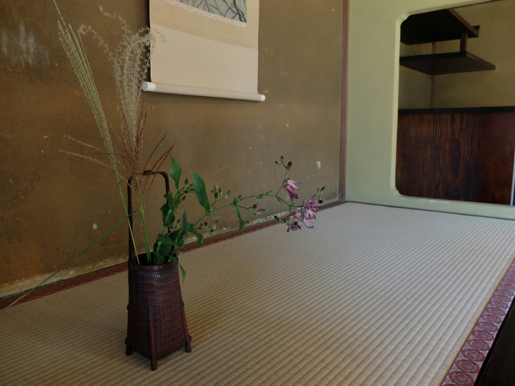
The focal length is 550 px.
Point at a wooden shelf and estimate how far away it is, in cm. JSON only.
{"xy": [446, 63], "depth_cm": 322.2}
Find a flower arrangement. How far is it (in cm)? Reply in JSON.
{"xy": [133, 152], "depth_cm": 111.5}
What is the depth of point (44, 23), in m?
1.50
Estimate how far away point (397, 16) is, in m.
2.71
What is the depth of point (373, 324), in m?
1.31
